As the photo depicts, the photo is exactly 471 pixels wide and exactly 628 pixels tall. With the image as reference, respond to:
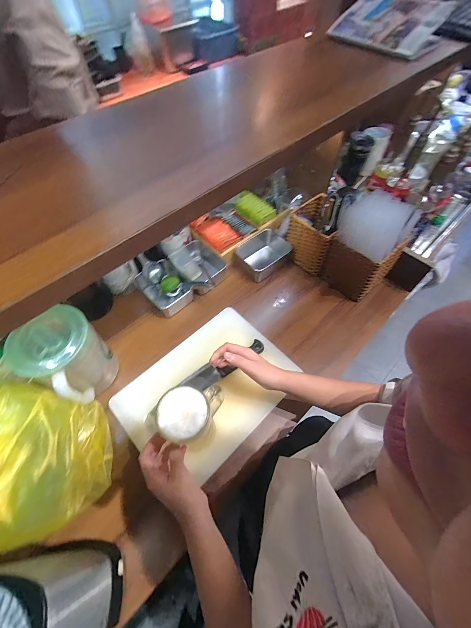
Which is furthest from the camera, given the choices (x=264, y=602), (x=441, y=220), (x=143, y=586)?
(x=441, y=220)

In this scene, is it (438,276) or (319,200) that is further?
(438,276)

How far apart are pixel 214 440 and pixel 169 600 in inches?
21.41

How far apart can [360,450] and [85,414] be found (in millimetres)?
490

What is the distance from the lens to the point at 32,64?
25.28 inches

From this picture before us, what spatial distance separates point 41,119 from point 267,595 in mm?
1015

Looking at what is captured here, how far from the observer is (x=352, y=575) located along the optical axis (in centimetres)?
17.3

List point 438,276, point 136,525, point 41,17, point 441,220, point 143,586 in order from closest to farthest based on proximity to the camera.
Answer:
1. point 143,586
2. point 136,525
3. point 41,17
4. point 441,220
5. point 438,276

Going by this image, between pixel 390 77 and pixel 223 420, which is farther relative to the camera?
pixel 390 77

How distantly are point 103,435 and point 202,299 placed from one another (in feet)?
1.20

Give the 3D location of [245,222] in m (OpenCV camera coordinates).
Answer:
(0.027, -0.259, 0.756)

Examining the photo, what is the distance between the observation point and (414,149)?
2.200 feet

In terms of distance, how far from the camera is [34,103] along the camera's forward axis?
65.9 cm

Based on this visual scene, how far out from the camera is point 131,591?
0.41m

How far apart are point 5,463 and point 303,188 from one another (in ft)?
3.50

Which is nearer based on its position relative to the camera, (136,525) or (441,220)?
(136,525)

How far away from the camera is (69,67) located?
656 millimetres

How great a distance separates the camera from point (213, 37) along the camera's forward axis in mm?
1660

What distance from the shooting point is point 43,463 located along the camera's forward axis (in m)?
0.40

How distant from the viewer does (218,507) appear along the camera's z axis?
458 millimetres

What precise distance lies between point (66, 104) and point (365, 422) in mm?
923

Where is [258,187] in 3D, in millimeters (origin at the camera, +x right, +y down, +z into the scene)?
(73, -413, 875)

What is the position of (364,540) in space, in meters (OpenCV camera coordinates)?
(0.089, 0.156, 0.185)
